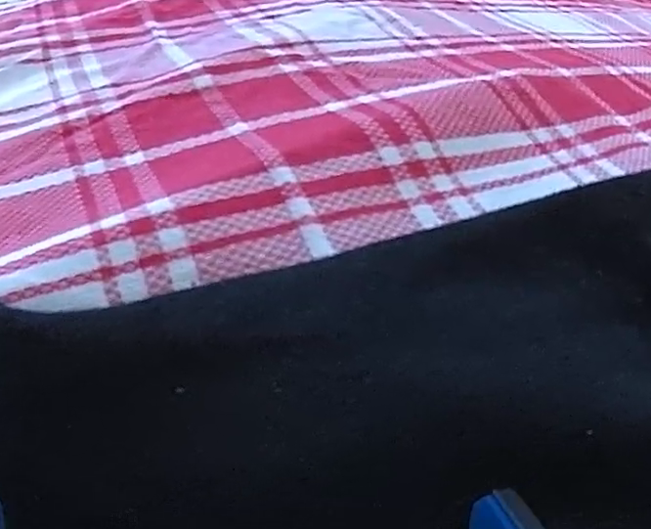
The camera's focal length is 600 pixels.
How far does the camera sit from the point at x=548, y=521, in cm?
11.6 centimetres or so.

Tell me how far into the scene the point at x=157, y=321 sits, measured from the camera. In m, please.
I'd estimate 0.127 metres.

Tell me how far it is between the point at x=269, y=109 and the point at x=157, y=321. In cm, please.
They're about 12.6 centimetres apart.

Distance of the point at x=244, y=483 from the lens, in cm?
The depth is 11.2 centimetres.

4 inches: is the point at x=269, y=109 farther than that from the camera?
Yes.

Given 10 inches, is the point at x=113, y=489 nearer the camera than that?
Yes.

